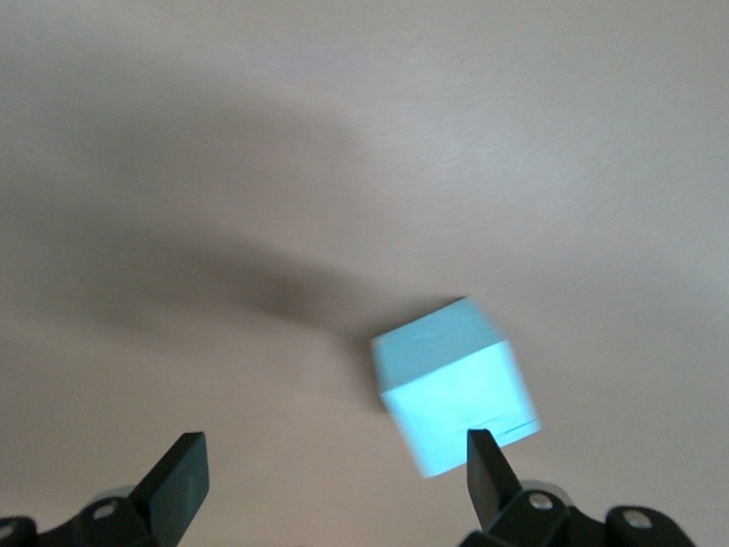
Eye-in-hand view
What is the distance between the camera and the light blue block near 456,382? I need it in mm. Roughly is fine. 212 mm.
How far from the spot at pixel 165,258 is the light blue block near 456,382? I need it in mm. Roughly is fine. 166 mm.
What's the distance to the spot at pixel 392,37 from the camera position? I need it in mm. Roughly is fine. 214 mm.
Would you say the spot at pixel 74,380 lies more than 400 mm from where the camera is? No.
